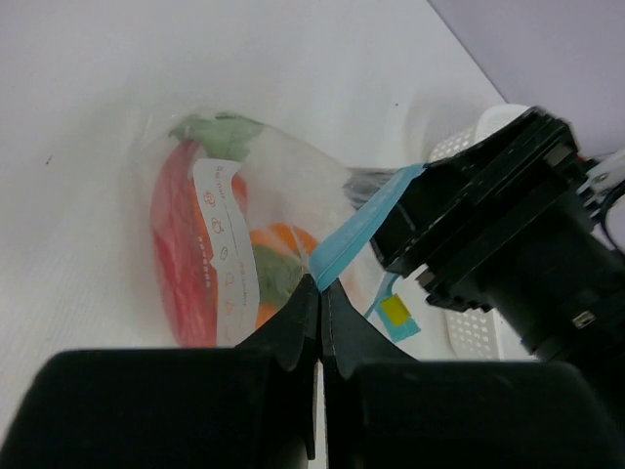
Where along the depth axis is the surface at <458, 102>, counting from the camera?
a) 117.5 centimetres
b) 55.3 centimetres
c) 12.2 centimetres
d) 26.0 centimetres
b) 55.3 centimetres
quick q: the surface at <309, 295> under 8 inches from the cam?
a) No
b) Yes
b) Yes
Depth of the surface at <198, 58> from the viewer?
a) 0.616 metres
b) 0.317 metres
b) 0.317 metres
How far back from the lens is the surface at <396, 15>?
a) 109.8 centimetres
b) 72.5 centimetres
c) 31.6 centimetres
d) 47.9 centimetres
d) 47.9 centimetres
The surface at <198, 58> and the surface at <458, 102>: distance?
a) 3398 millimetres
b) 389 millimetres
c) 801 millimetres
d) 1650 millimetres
b) 389 millimetres
